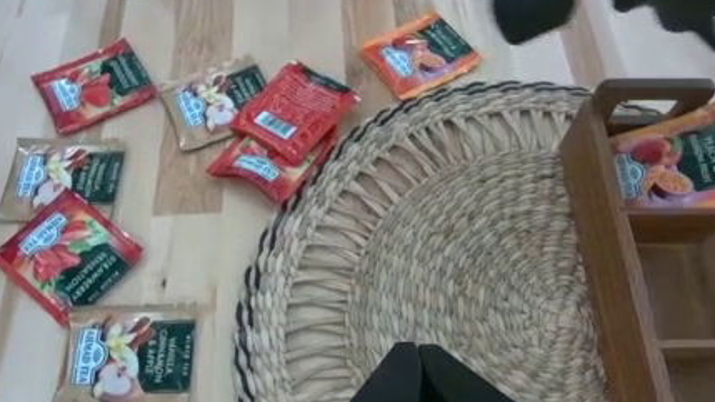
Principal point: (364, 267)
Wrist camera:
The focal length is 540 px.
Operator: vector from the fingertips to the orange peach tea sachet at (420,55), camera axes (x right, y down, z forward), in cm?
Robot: 3.2, -18.5, 31.0
